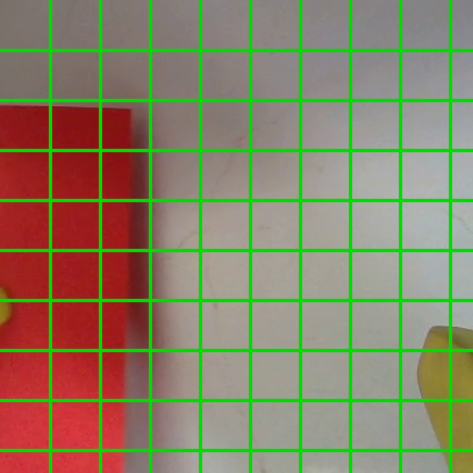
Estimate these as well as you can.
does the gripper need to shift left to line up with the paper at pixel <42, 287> yes
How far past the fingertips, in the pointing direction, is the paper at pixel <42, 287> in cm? 12.3 centimetres
